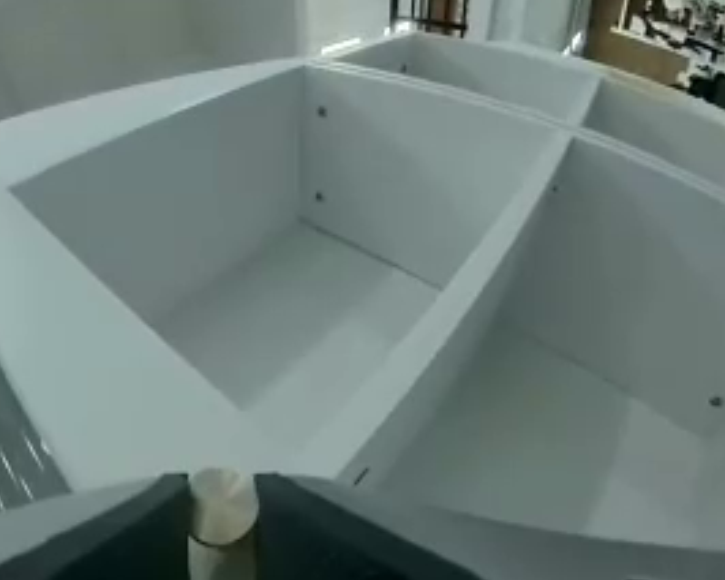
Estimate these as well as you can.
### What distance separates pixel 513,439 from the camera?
42.2 cm.

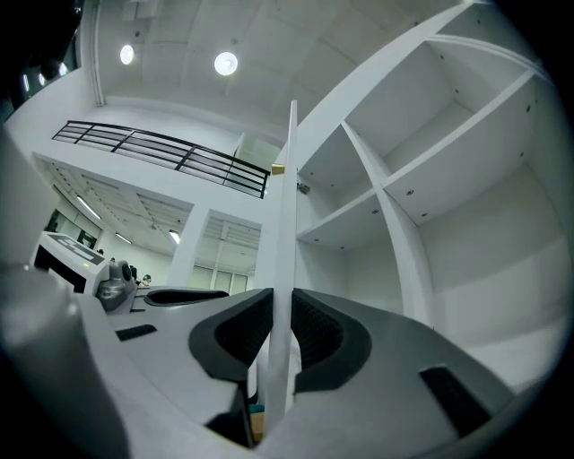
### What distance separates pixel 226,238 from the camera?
271.3 cm.

